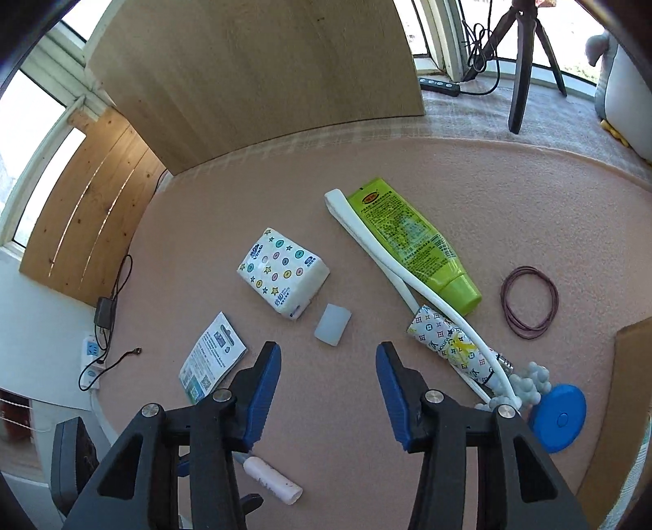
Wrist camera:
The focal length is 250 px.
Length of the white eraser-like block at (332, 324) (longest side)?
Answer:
Approximately 3.0 cm.
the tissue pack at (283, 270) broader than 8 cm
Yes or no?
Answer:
No
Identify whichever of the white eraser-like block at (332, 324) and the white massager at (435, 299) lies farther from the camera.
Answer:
The white eraser-like block is the farther one.
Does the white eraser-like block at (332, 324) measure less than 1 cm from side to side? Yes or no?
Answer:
No
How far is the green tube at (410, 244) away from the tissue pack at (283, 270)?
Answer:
Just about 10.2 cm.
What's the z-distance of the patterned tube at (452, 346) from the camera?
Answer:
Roughly 14.5 cm.
